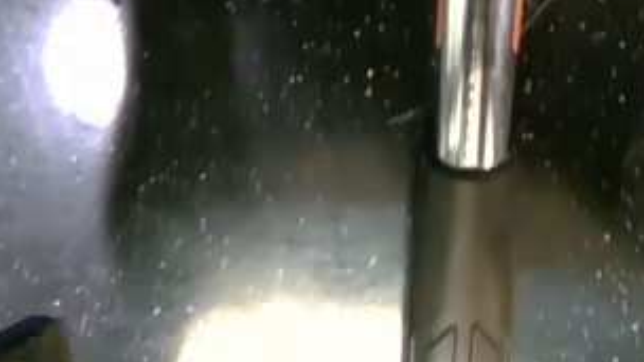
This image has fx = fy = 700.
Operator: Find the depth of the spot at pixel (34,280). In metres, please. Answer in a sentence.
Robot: Its depth is about 0.119 meters.
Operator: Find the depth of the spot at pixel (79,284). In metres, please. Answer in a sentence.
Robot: Its depth is about 0.119 meters.
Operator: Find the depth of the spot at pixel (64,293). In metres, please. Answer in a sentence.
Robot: Its depth is about 0.120 meters.
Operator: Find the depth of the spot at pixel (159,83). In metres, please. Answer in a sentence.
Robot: Its depth is about 0.101 meters.
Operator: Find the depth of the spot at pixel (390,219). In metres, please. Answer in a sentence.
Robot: Its depth is about 0.108 meters.
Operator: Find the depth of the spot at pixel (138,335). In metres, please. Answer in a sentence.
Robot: Its depth is about 0.122 meters.
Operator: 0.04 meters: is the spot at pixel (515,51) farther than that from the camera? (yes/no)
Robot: Yes.
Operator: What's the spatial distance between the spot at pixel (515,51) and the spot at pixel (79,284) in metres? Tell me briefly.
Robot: Roughly 0.078 meters.
